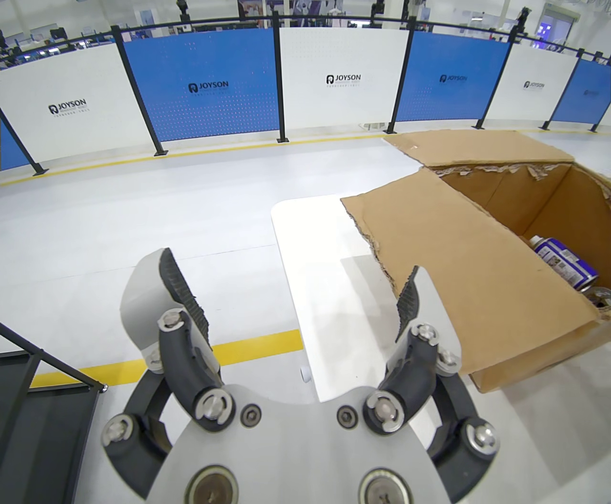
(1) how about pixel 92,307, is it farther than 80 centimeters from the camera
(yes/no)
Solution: yes
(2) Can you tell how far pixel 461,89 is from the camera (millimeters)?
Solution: 2714
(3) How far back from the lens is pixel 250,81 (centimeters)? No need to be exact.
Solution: 229
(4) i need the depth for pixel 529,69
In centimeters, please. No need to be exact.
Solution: 262
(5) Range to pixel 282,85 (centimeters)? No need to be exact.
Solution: 238
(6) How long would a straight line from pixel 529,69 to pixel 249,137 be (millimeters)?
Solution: 3778
